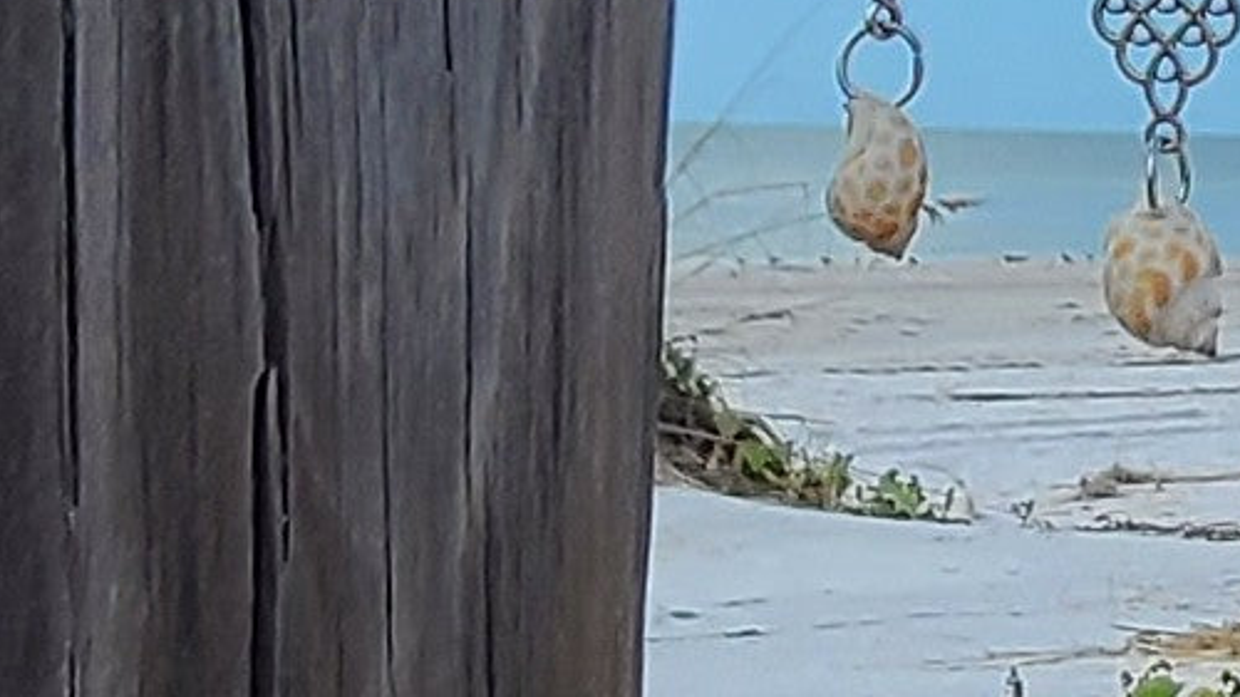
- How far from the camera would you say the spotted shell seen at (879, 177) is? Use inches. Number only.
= 16.8
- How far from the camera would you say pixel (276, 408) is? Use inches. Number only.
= 14.3
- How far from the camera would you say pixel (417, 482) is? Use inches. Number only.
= 14.5
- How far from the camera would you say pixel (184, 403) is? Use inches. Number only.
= 14.1
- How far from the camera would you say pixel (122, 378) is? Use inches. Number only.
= 14.1
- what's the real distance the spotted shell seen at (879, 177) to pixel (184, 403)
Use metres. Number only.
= 0.093
